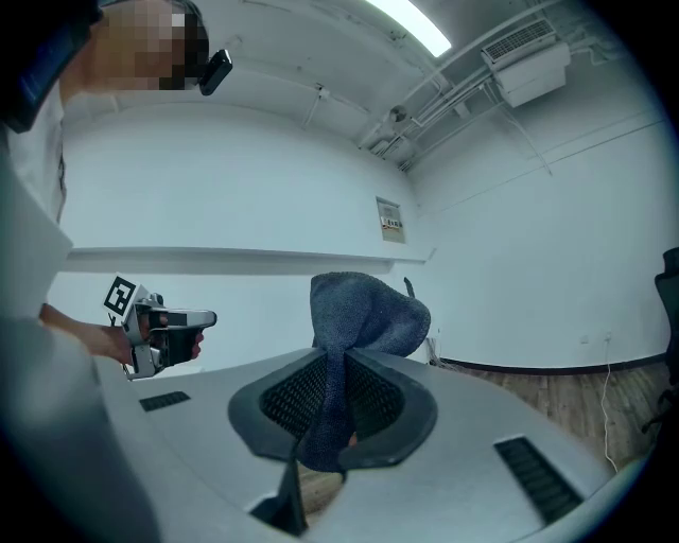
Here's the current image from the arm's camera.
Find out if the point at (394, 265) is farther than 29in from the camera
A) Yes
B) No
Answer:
A
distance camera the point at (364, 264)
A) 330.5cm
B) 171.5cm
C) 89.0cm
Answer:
B
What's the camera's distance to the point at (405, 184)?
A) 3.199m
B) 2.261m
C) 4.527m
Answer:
B
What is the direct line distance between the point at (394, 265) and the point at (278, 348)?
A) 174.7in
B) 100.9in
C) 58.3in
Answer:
C
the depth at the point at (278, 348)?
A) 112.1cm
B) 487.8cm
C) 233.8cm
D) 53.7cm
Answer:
A
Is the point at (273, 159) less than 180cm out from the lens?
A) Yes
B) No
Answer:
A
